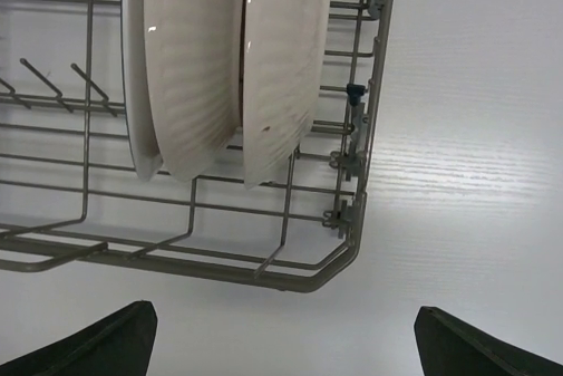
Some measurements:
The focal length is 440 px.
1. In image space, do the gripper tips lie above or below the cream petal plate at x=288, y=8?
Below.
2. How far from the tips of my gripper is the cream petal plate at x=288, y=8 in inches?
Around 5.6 inches.
